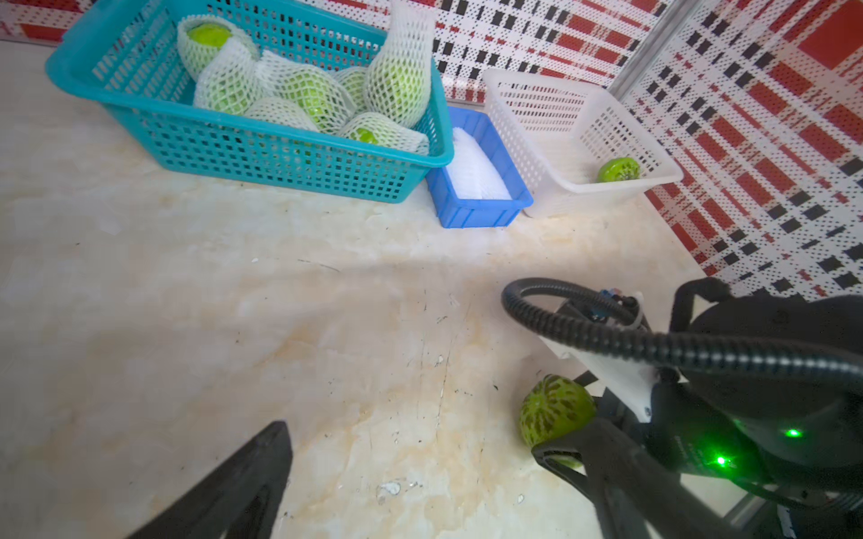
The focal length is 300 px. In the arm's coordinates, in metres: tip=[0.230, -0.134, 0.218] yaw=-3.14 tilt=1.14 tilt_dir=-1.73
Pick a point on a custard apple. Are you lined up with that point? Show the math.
Custard apple: at (556, 410)
Where the gripper would land, going straight down: (356, 481)
Gap right in the picture ~ 0.163 m
Gap up in the picture ~ 0.050 m
Picture right, in the arm's axes = (cos(yaw), sin(yaw)) = (cos(-3.14), sin(-3.14)) = (-1.000, -0.002)
Picture up, in the arm's axes = (-sin(yaw), cos(yaw)) = (0.002, -1.000)
Move = gap right * picture right + gap up * picture up = 0.163 * (-1.000, -0.002) + 0.050 * (0.002, -1.000) = (-0.163, -0.050) m
Goal = tip + move = (0.230, -0.134) + (-0.163, -0.050) = (0.067, -0.184) m
Distance to move = sqrt((-0.163)**2 + (-0.050)**2) = 0.170 m
Lined up (within 0.02 m)? 0.170 >= 0.02, so no
